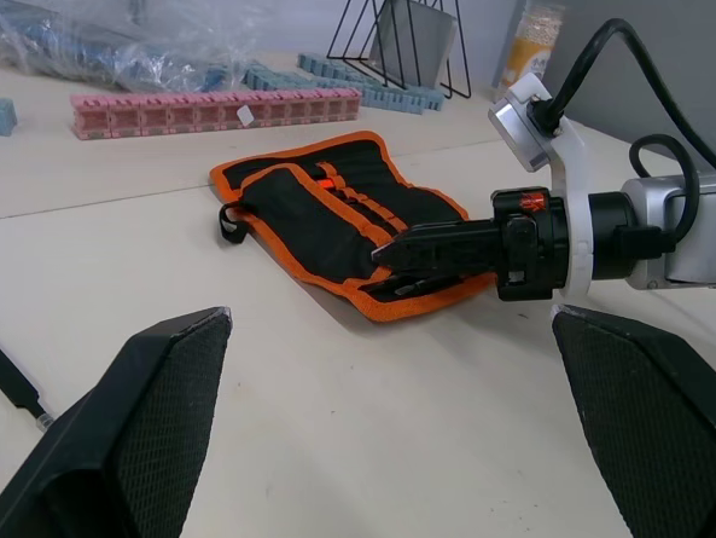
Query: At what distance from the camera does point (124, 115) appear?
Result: 14.9 inches
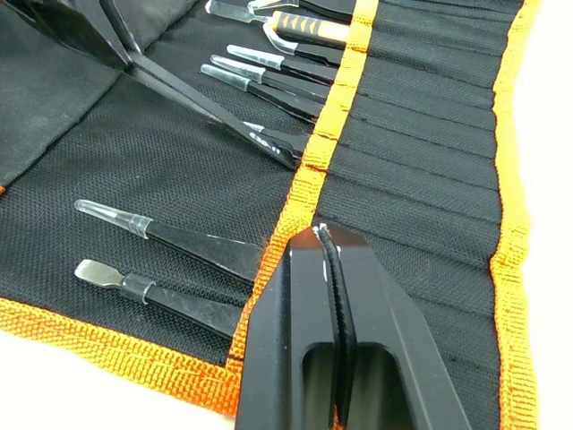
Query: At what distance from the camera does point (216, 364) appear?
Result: 3.5 inches
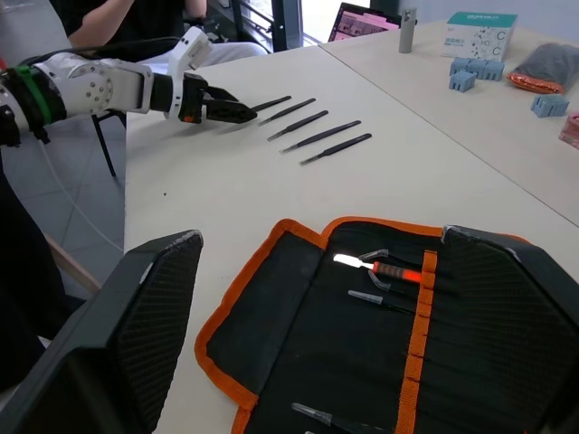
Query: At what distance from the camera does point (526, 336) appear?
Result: 2.6 inches
